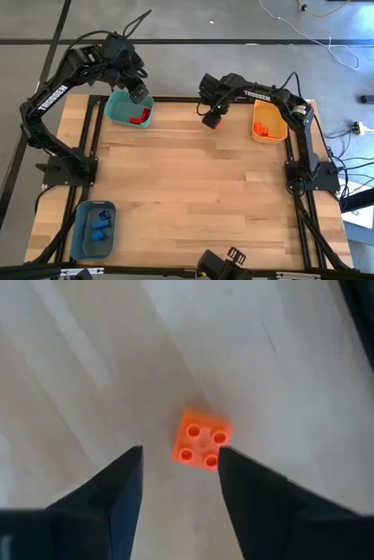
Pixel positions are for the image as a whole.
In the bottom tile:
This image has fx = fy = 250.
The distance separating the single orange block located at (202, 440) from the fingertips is 6 cm.
